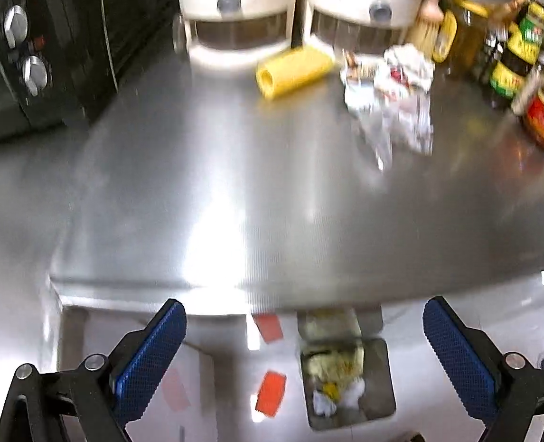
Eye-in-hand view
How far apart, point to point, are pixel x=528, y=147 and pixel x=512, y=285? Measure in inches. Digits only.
9.4
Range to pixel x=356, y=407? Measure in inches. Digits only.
23.6
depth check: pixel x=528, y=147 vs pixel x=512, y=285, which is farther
pixel x=528, y=147
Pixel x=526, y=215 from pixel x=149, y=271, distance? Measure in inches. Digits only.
14.2
